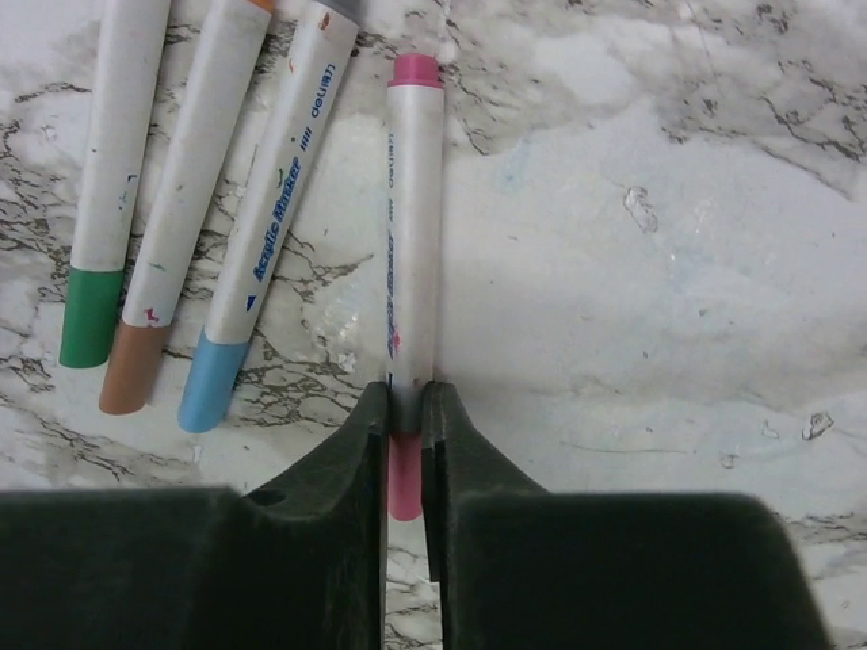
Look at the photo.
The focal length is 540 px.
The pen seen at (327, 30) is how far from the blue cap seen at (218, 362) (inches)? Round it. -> ~3 inches.
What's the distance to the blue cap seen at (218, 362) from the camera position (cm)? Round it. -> ~14 centimetres.
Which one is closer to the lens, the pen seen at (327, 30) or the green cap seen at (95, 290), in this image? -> The pen.
